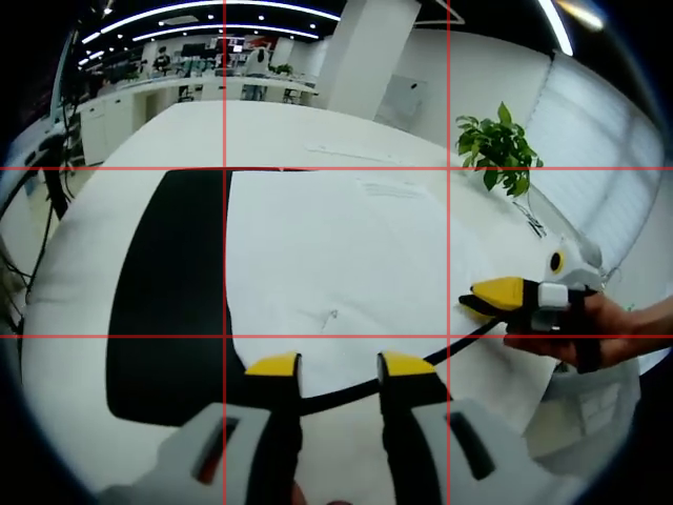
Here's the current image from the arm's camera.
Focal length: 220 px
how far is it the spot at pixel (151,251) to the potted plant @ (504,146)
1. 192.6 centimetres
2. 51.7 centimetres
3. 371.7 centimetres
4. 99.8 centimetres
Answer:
4
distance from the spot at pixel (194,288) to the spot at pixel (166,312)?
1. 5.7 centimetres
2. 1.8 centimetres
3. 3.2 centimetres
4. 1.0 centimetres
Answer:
3
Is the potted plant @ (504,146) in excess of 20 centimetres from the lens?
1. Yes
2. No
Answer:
1
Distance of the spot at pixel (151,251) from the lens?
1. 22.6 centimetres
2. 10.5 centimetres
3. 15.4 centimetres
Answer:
3
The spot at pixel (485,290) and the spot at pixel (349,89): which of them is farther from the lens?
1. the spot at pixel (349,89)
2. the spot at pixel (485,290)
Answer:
1
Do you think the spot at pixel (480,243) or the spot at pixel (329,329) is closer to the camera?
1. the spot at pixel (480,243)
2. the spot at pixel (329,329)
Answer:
2
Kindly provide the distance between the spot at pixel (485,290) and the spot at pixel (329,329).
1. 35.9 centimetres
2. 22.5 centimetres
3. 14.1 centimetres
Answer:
3
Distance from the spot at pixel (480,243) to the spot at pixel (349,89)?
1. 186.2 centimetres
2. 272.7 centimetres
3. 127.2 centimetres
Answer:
2
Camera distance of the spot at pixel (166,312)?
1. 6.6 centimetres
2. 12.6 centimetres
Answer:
2
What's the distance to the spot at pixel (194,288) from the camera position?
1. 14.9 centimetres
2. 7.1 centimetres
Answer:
1
